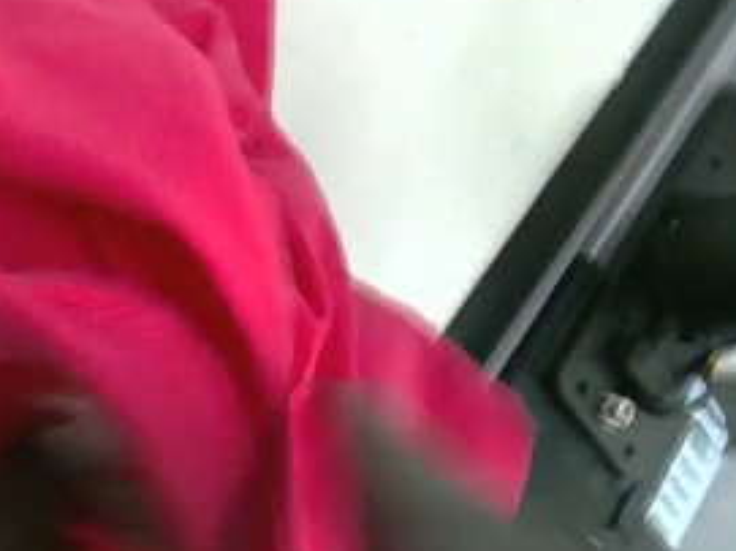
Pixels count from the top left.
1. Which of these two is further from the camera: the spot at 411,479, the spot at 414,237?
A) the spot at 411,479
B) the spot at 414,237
B) the spot at 414,237
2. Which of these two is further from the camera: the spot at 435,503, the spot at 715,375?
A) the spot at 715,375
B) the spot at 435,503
A) the spot at 715,375
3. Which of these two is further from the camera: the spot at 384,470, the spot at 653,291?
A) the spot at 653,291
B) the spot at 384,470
A) the spot at 653,291
